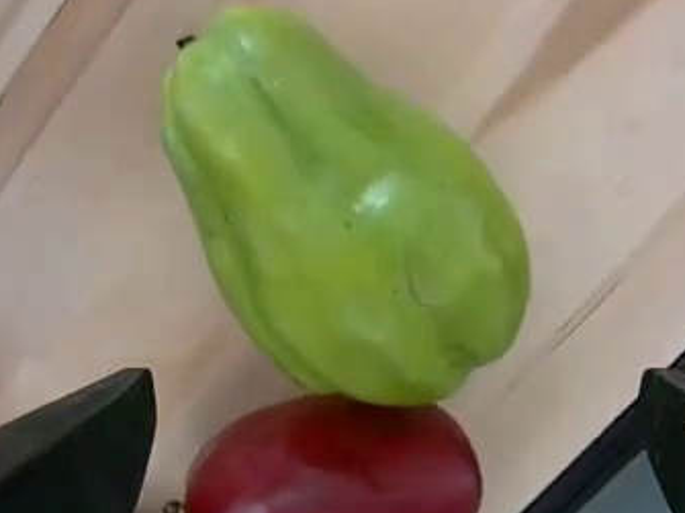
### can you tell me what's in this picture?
a lumpy green fruit or vegetable and a shiny dark red one sit touching on a light wooden surface, with dark gripper fingers at the edges.

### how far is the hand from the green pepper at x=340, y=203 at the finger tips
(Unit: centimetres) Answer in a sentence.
From the end effector fingertips to the green pepper at x=340, y=203 it is 4.9 cm.

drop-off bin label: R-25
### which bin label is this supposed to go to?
bin R-25

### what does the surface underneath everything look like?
it's pale wood with some darker grain streaks.

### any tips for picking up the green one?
grip gently around its middle

